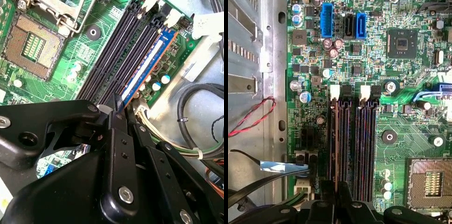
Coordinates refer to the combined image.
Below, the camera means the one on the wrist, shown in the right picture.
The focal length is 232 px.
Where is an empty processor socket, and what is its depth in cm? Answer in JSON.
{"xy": [430, 182], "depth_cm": 18.6}
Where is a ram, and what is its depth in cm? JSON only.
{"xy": [335, 143], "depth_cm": 16.9}
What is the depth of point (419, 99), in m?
0.177
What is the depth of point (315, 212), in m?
0.109
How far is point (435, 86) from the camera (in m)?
0.176
